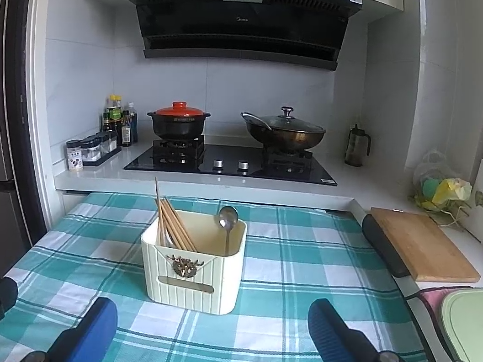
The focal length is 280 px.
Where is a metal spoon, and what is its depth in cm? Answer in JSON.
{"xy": [228, 216], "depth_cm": 51.0}
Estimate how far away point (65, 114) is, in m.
0.91
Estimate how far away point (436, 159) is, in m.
0.75
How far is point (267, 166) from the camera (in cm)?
104.3
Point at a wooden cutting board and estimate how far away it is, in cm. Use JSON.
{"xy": [428, 253], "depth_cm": 50.2}
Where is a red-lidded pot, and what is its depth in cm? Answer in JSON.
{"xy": [179, 121], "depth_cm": 101.2}
